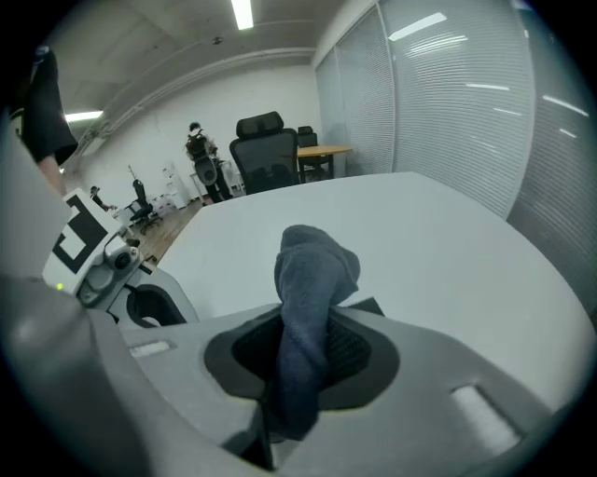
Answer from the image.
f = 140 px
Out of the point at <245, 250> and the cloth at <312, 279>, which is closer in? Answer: the cloth at <312, 279>
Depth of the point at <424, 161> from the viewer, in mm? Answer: ~836 millimetres
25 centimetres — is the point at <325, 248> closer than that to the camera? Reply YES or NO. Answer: YES
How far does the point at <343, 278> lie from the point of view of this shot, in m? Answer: ~0.106 metres
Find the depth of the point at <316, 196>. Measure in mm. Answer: ~419 millimetres
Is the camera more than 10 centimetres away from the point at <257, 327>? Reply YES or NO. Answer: NO
